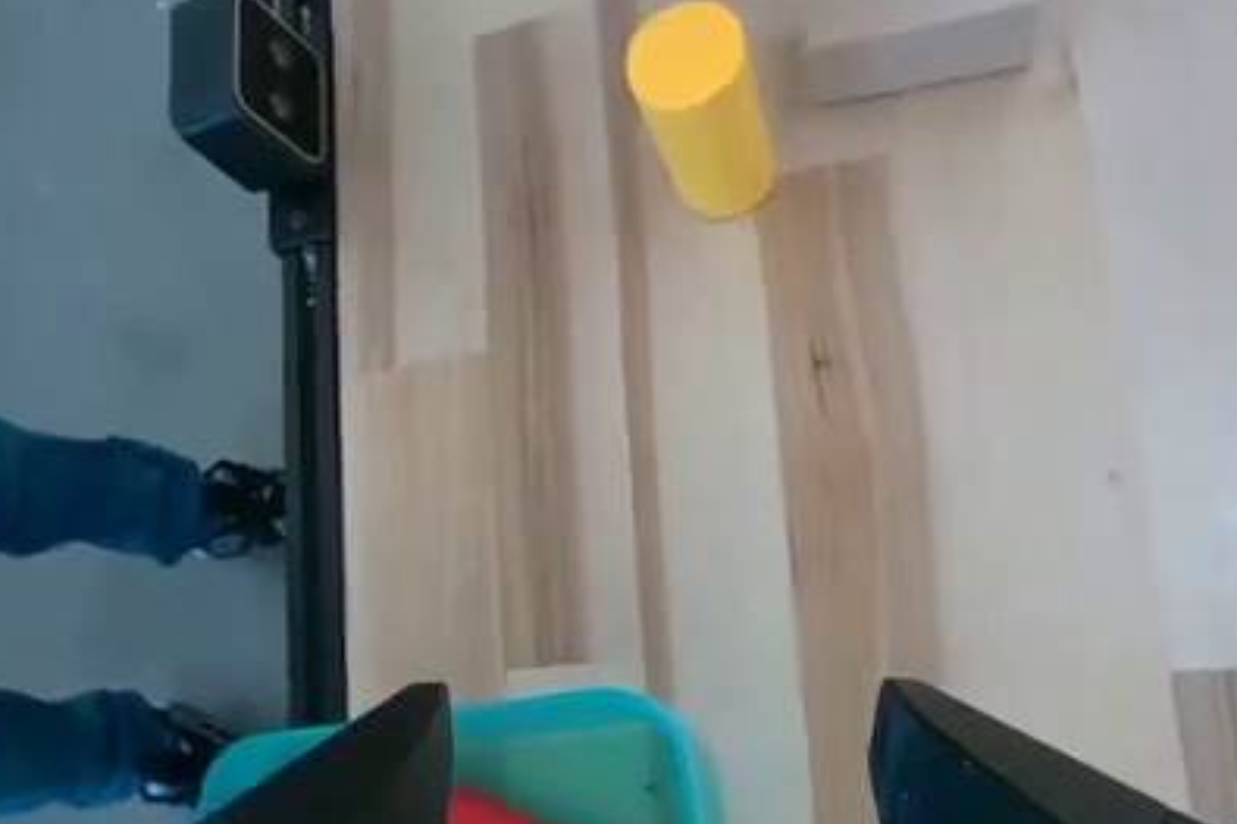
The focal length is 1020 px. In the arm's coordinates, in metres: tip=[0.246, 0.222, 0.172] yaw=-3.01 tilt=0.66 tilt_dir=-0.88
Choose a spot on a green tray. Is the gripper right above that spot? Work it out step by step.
Green tray: pixel (671, 753)
Spot straight below the gripper: (860, 746)
Gap right in the image ~ -0.052 m
Gap up in the image ~ -0.002 m
Image right, in the arm's axes = (cos(yaw), sin(yaw)) = (cos(-3.01), sin(-3.01)) = (-0.991, -0.131)
Image up, in the arm's axes = (-sin(yaw), cos(yaw)) = (0.131, -0.991)
Move = gap right * image right + gap up * image up = -0.052 * (-0.991, -0.131) + (-0.002) * (0.131, -0.991) = (0.051, 0.009) m
New position = tip + move = (0.246, 0.222) + (0.051, 0.009) = (0.297, 0.231) m
Distance to move = sqrt(0.051**2 + 0.009**2) = 0.052 m
Lined up (within 0.02 m)? 0.052 >= 0.02, so no
